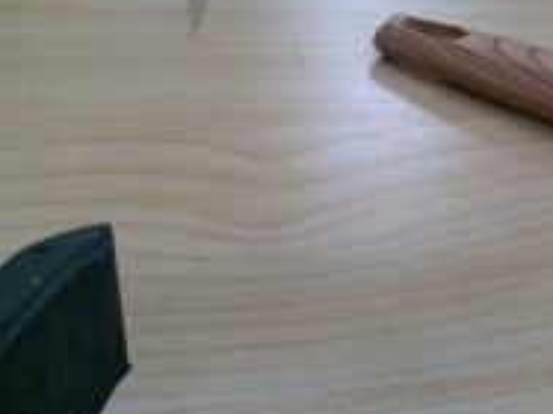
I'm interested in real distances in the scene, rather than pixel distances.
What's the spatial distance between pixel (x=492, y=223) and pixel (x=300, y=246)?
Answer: 51mm.
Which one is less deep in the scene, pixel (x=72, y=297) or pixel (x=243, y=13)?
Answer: Pixel (x=72, y=297).
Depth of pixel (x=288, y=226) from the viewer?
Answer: 162mm.
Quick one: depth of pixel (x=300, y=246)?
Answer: 158mm.
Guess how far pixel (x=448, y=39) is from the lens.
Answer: 199mm.
